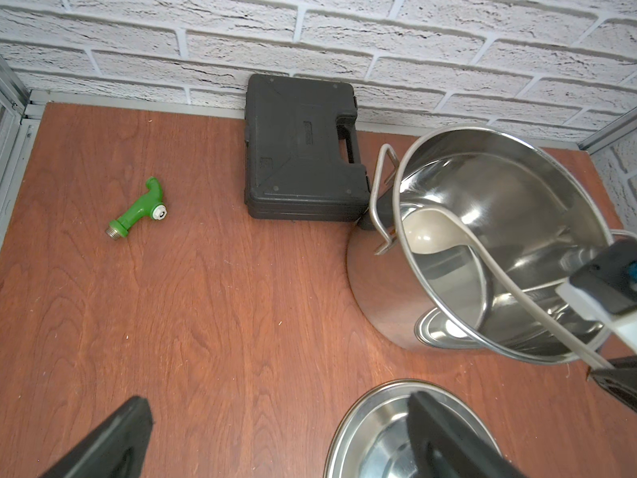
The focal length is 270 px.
### Fingertips to the handle at (374, 214): how far? Give it in centimeters. Leave out the unit.
21.3

